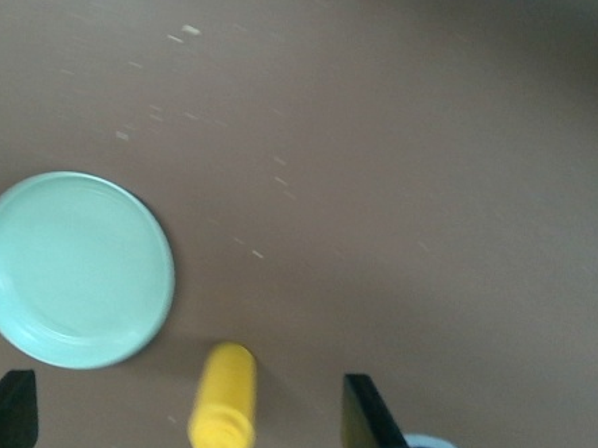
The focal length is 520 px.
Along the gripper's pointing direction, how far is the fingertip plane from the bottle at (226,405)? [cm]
~23.4 centimetres
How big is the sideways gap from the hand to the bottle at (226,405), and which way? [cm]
1.1 centimetres to the right
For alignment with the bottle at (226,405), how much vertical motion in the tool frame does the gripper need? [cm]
13.5 centimetres down
